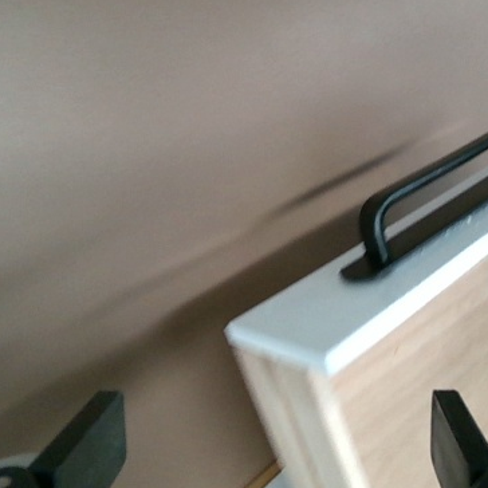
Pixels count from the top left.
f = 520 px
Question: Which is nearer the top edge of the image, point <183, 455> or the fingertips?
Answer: The fingertips.

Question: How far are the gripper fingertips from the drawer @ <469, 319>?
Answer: Approximately 10 in.

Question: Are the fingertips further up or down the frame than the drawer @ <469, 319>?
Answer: Down.

